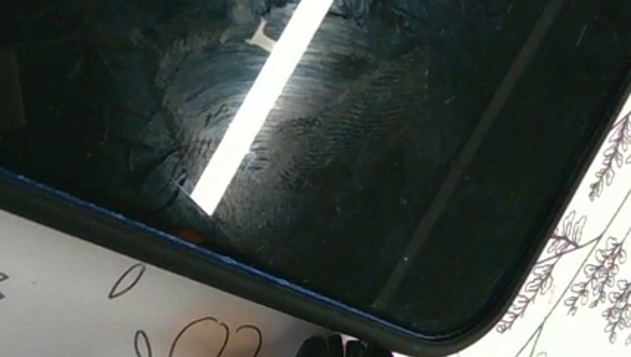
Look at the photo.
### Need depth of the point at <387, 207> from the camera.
9 cm.

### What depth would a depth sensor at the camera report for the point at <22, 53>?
6 cm.

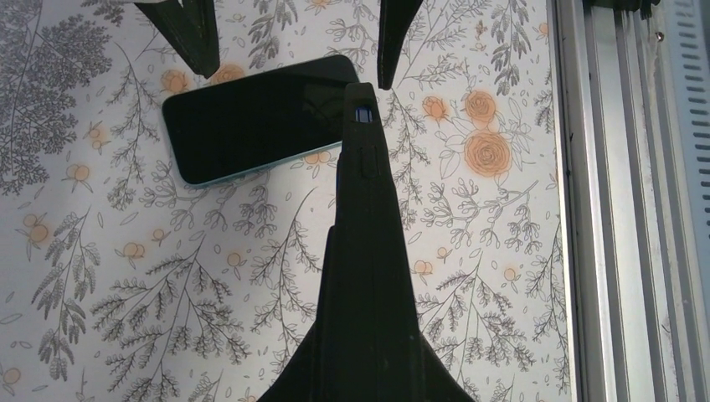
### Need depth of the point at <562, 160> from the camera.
30 cm.

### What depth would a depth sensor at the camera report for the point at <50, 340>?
23 cm.

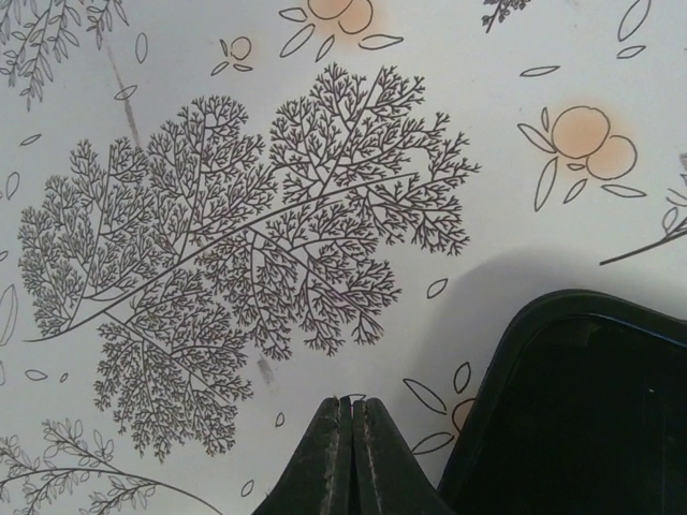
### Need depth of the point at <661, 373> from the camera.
8 cm.

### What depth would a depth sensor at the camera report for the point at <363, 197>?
10 cm.

